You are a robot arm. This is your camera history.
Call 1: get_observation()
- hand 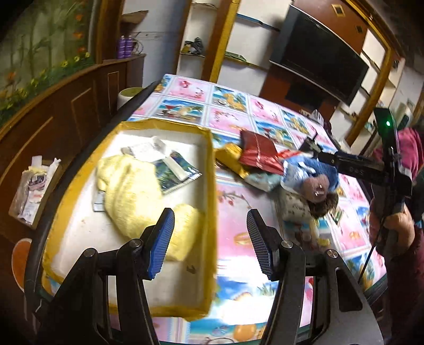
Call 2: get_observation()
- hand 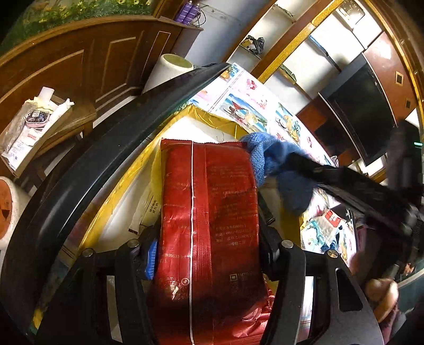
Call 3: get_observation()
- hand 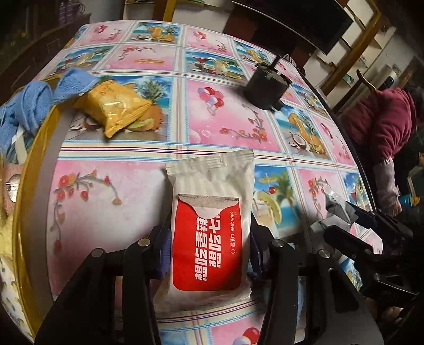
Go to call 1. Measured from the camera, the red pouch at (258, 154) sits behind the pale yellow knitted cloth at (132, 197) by 11.9 centimeters.
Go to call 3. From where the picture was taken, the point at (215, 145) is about 17.1 centimeters away.
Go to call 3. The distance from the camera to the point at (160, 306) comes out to 8.0 centimeters.
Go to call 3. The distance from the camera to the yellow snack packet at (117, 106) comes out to 13.0 centimeters.
